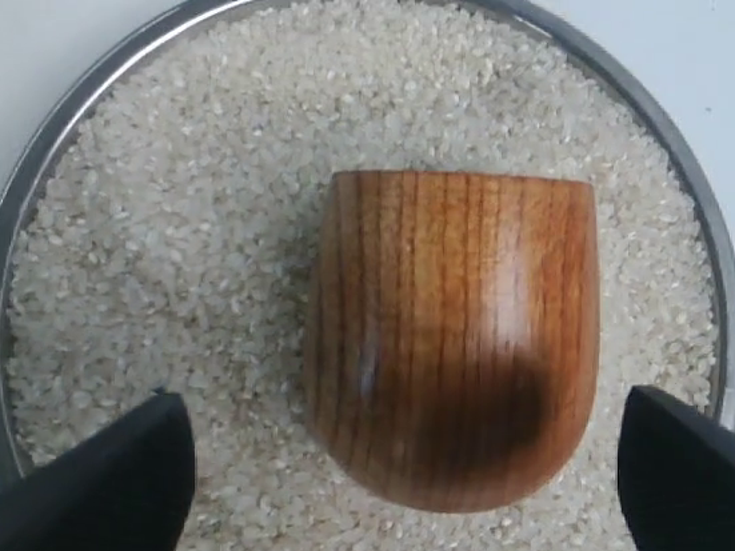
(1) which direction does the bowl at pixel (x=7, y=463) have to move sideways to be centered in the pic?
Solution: right
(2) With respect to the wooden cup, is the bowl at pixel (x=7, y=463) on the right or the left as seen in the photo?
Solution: left
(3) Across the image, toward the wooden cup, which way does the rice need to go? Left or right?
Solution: right
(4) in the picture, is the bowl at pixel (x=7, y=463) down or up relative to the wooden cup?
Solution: down
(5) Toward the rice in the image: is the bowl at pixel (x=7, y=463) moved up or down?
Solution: up
